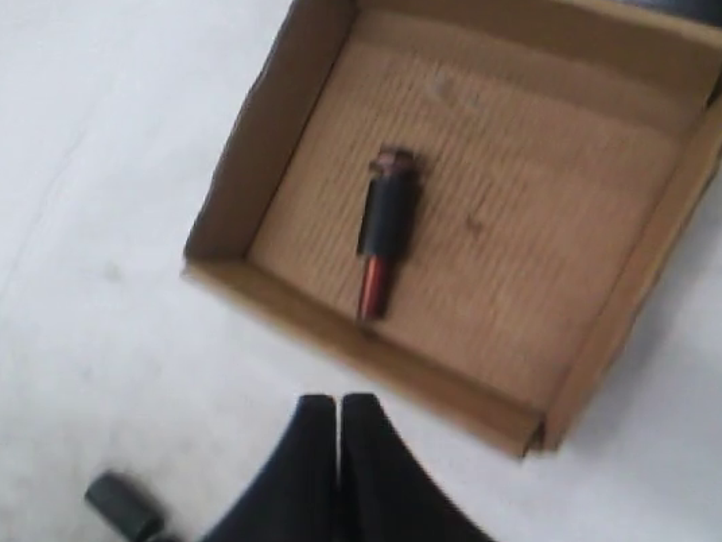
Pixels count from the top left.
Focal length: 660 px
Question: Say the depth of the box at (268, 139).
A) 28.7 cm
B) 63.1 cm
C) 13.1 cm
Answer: A

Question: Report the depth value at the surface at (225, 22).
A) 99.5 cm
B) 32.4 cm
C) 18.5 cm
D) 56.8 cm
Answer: B

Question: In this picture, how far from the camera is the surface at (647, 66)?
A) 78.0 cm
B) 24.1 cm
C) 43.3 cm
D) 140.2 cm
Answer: B

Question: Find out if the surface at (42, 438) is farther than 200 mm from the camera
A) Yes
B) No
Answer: A

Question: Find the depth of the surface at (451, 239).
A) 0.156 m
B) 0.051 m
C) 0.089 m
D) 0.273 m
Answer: D

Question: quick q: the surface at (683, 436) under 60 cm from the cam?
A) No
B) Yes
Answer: B

